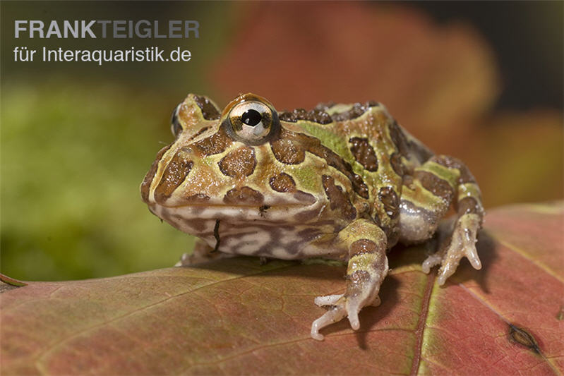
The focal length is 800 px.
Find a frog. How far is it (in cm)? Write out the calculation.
Pixel: (313, 192)
Opposite edges: (154, 161), (479, 223)
Size in the image = sqrt((479 - 154)^2 + (223 - 161)^2) = 331 px
True size ≈ 4.0 cm
Distance = focal length * true size / size in the image = 800 * 4.0 / 331 = 9.7 cm
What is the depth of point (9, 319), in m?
0.07
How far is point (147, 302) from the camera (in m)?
0.08
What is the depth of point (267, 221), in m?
0.09
